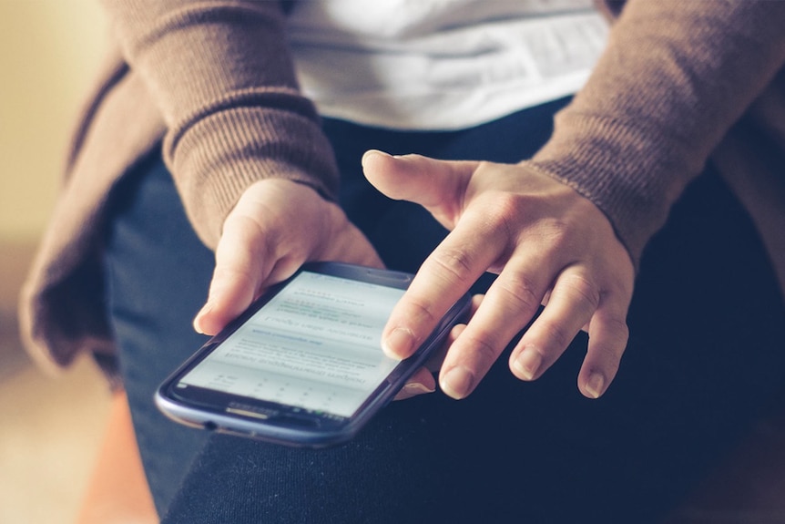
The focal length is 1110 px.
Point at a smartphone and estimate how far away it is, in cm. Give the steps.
Position in the image: (302, 361)
Endpoints: (168, 416), (466, 295)
Span in pixels = sqrt((466 - 168)^2 + (416 - 295)^2) = 322 px
Real span ≈ 12.4 cm
Depth = focal length * real span / span in pixels = 1110 * 12.4 / 322 = 42.7 cm
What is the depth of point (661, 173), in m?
0.499
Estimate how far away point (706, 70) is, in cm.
51.7
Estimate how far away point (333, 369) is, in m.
0.426
